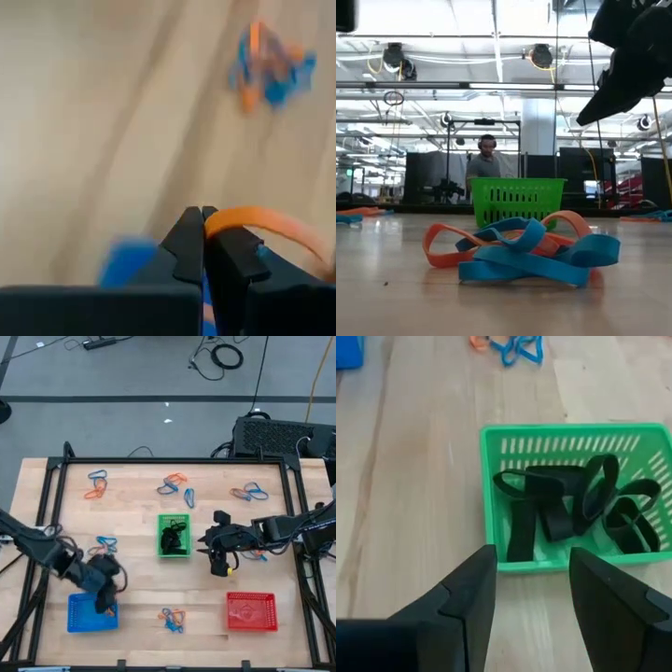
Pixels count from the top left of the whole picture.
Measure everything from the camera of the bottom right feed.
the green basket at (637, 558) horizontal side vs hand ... right
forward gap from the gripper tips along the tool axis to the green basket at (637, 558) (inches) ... 3
